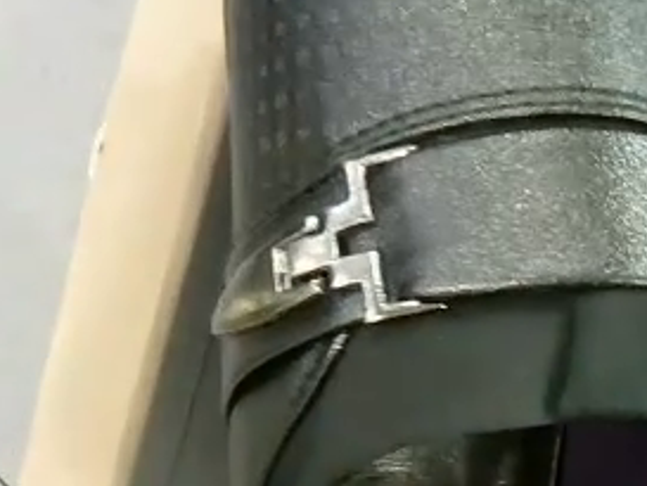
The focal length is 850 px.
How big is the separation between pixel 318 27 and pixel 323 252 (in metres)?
0.032

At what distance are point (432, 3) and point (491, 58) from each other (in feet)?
0.037

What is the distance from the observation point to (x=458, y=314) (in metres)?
0.101

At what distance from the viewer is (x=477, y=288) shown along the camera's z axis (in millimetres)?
99

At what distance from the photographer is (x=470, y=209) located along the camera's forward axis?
0.102m

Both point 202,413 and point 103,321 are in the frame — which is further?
point 103,321

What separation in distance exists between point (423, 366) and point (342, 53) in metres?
0.043

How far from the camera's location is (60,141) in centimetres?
103.9

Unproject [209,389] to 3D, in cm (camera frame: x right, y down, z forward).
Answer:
(-2.6, 3.4, 19.4)

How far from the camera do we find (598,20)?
0.351 feet

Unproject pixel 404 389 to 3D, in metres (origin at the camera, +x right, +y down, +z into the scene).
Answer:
(0.010, 0.018, 0.103)

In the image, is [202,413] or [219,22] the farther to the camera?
[219,22]

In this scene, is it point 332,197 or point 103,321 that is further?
point 103,321

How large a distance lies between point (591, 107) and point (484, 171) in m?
0.016

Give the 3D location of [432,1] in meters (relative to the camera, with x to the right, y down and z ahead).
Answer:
(0.015, -0.032, 0.110)

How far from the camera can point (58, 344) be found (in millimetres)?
264

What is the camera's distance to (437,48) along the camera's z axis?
109 millimetres

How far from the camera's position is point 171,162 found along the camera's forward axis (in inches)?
10.51

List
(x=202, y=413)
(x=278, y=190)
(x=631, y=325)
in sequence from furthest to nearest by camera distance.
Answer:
(x=202, y=413) > (x=278, y=190) > (x=631, y=325)

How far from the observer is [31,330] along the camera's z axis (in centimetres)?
104.4

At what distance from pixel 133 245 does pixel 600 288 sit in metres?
0.192

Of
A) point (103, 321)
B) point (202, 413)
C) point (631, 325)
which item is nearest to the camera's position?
point (631, 325)
